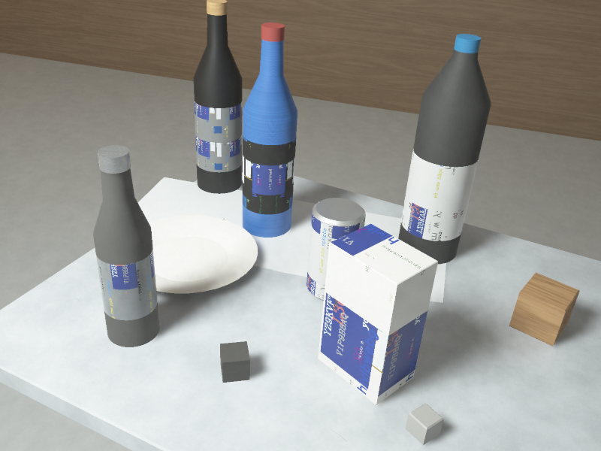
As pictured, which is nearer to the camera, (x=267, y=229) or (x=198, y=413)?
(x=198, y=413)

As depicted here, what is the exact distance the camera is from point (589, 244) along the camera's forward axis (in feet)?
7.64

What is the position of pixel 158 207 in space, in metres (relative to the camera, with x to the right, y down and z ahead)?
(-0.227, -0.029, 0.961)

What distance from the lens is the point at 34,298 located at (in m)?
0.75

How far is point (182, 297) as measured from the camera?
773 mm

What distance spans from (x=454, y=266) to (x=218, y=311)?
13.71 inches

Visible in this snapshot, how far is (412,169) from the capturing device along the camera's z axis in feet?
2.71

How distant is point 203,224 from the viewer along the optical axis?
90.1cm

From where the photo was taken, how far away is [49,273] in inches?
77.92

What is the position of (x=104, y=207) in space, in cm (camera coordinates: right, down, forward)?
(-20.0, -1.9, 61.5)

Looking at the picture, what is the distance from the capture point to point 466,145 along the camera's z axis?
2.535ft

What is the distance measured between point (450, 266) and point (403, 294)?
1.051 feet

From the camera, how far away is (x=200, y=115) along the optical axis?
3.107 ft

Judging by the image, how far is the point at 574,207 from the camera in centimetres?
258.5

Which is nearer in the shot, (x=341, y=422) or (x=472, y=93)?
(x=341, y=422)

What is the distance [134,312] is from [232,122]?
1.296 ft

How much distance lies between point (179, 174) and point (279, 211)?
183.4 centimetres

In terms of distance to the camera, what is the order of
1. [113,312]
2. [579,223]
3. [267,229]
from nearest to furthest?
[113,312] → [267,229] → [579,223]

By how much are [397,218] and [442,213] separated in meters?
0.16

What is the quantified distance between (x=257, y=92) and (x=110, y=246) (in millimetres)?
307

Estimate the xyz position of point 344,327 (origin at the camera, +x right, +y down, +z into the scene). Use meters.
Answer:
(0.046, 0.107, 0.635)

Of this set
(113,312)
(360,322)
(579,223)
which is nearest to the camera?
(360,322)
